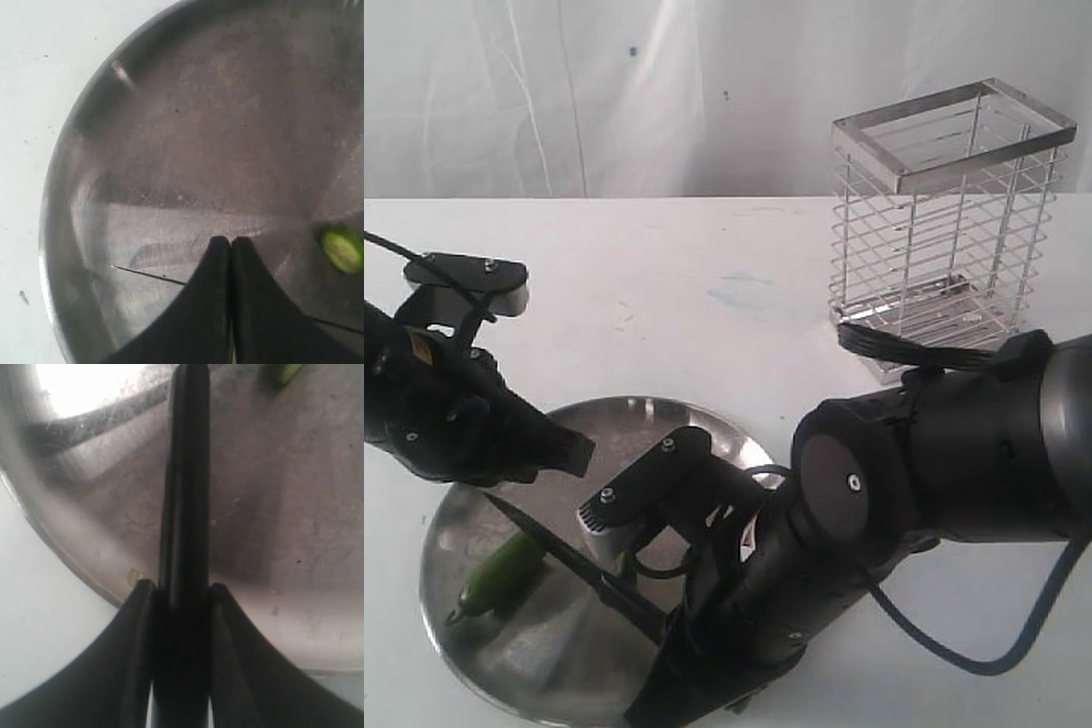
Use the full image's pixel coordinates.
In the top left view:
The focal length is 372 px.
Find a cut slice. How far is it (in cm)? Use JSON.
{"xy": [344, 248], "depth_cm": 18.8}
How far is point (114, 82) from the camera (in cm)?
19.2
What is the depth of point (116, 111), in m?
0.19
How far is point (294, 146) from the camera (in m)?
0.20
